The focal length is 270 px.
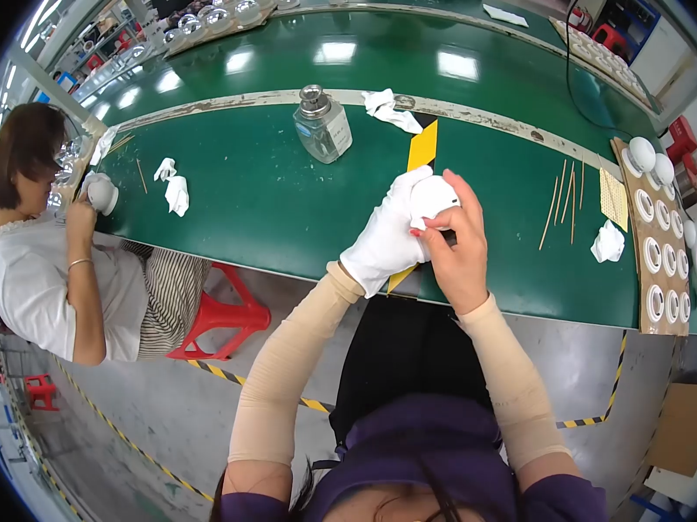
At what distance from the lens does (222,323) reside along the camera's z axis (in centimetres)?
89.8

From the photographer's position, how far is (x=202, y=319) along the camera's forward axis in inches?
29.47

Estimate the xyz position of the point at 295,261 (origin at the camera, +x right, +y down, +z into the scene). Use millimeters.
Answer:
(-71, 0, 355)

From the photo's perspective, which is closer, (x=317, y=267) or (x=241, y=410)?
(x=241, y=410)

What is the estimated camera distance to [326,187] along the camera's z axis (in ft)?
1.222

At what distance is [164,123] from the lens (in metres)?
0.476

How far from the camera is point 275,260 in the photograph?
359 millimetres

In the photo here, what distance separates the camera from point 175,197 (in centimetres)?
39.8

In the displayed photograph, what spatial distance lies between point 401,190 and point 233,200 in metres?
0.264

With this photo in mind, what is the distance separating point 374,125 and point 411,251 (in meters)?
0.230

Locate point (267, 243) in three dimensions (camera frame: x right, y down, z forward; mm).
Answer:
(-114, -24, 367)

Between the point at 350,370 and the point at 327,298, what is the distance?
0.286 metres

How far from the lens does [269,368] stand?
28.0 cm

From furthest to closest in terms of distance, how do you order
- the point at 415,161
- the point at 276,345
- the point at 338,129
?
the point at 415,161 → the point at 338,129 → the point at 276,345

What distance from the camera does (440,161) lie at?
360 millimetres

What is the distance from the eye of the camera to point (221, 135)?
0.433 metres

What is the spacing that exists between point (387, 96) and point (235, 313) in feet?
2.772

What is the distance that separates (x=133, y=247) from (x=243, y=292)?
46.1 cm

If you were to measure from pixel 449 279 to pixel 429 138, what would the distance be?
0.239 metres

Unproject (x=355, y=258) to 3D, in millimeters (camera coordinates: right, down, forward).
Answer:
(8, -3, 295)

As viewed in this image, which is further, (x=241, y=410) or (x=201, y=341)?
(x=201, y=341)

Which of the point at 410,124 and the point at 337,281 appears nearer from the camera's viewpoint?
the point at 337,281

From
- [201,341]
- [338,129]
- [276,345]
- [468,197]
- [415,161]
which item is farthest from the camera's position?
[201,341]
